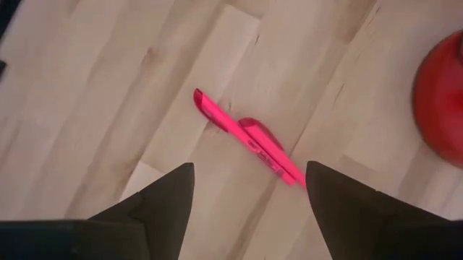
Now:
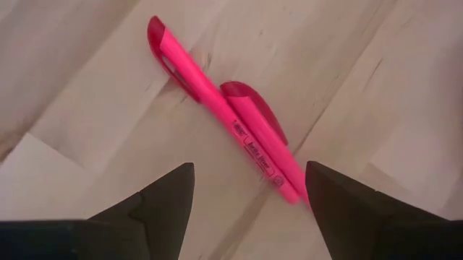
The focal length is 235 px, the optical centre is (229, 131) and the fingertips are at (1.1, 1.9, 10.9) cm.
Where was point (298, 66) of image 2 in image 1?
[285, 99]
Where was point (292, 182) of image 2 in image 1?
[290, 172]
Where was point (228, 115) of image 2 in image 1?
[245, 137]
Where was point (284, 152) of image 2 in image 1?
[282, 154]
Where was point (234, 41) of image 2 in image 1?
[243, 92]
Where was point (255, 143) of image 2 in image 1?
[263, 152]
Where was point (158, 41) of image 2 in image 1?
[200, 102]
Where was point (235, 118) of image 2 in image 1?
[249, 139]
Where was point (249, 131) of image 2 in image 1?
[258, 145]
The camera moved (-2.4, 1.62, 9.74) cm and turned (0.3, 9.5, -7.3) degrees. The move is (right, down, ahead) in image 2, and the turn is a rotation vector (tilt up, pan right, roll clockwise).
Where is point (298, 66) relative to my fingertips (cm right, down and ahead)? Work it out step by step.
Match in image 1: (285, 99)
Lens distortion: small
Corrected for the turn = (285, 99) rotated by (-0.3, -9.5, 7.3) degrees = (249, 106)
Disparity in x = 249 − 298 = -49 px
Pixels from centre = 249 − 229 = 20 px
Depth = (focal length × move right − pixels from centre × move ahead) ÷ disparity = (235 × (-2.4) − 20 × 9.74) ÷ (-49) = (-564 − 194.8) ÷ (-49) = -758.8 ÷ (-49) = 15.5 cm
Right of the camera = (x − centre x) × depth ÷ focal length = (298 − 229) × 15.5 ÷ 235 = 4.6 cm
Down from the camera = (y − centre y) × depth ÷ focal length = (66 − 131) × 15.5 ÷ 235 = -4.3 cm
Offset = (right, down, depth) − fingertips = (4.6, -4.3, 15.5) − (1.1, 1.9, 10.9) = (3.5, -6.2, 4.6) cm
Between the fingers? no
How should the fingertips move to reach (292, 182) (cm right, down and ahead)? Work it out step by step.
Match in image 1: (290, 172)
Lens distortion: small
Corrected for the turn = (290, 172) rotated by (-0.3, -9.5, 7.3) degrees = (244, 177)
Disparity in x = 244 − 292 = -48 px
Pixels from centre = 244 − 229 = 15 px
Depth = (focal length × move right − pixels from centre × move ahead) ÷ disparity = (235 × (-2.4) − 15 × 9.74) ÷ (-48) = (-564 − 146.1) ÷ (-48) = -710.1 ÷ (-48) = 14.8 cm
Right of the camera = (x − centre x) × depth ÷ focal length = (292 − 229) × 14.8 ÷ 235 = 4.0 cm
Down from the camera = (y − centre y) × depth ÷ focal length = (182 − 131) × 14.8 ÷ 235 = 3.2 cm
Offset = (right, down, depth) − fingertips = (4.0, 3.2, 14.8) − (1.1, 1.9, 10.9) = (2.9, 1.3, 3.9) cm
Between the fingers? no
